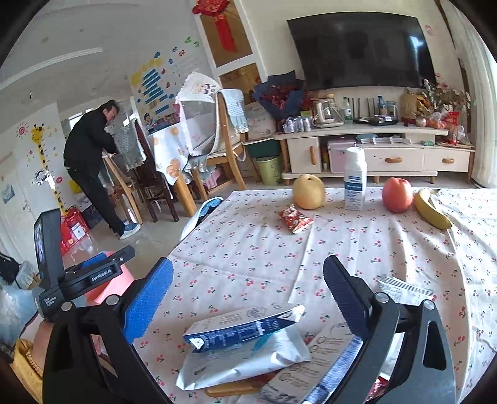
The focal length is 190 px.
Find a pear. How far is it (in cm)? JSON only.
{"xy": [309, 191], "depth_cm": 40.9}
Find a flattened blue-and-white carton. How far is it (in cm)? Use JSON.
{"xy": [242, 326], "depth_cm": 18.6}
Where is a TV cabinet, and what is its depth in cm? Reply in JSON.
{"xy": [373, 155], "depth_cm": 113.7}
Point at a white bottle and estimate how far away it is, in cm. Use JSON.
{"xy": [355, 183], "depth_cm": 35.5}
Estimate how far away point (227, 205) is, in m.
0.574
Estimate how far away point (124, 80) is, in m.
2.080
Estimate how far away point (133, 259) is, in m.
1.275
